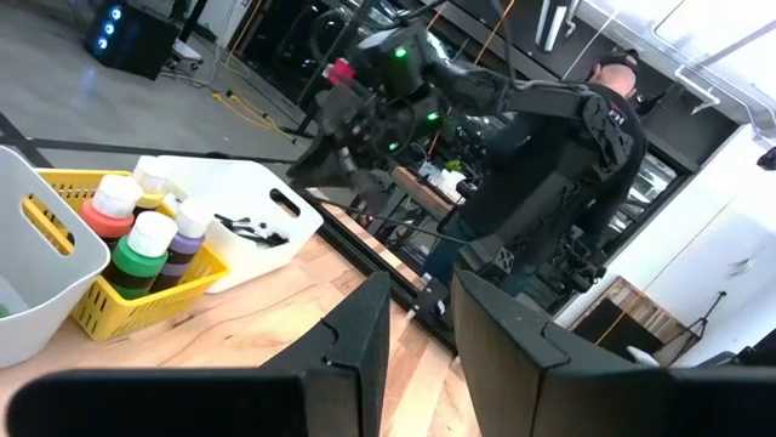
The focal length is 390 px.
whats the distance to the yellow basket seen at x=106, y=315 from the gripper fingers
Roughly is fine. Tell me briefly. 27 cm from the fingertips.
